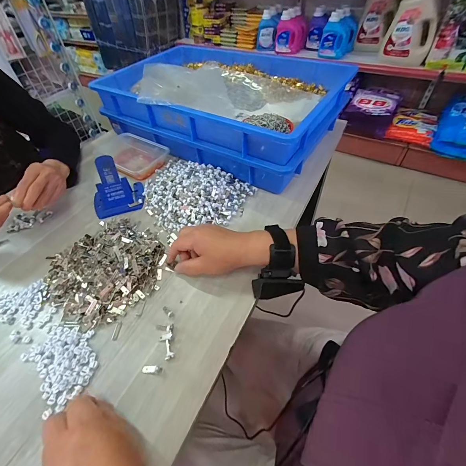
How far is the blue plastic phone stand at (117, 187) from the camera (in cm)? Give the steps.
Endpoints: (104, 155), (104, 219)
True span ≈ 12.8 cm
Span in the image = 219 - 155 = 64 px
Focal length ≈ 260 px
Distance = focal length · true span / span in the image = 260 · 12.8 / 64 = 52.0 cm
